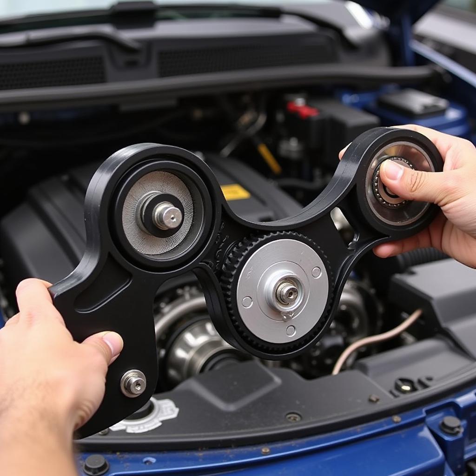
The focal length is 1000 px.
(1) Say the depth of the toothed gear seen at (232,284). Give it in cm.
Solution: ~77.9 centimeters
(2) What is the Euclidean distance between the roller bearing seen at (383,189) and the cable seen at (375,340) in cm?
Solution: ~23.8 centimeters
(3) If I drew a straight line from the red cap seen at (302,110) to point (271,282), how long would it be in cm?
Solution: ~49.4 centimeters
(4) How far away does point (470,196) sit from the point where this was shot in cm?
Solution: ~83.4 centimeters
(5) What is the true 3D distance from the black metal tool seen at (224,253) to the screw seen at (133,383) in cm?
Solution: ~12.3 centimeters
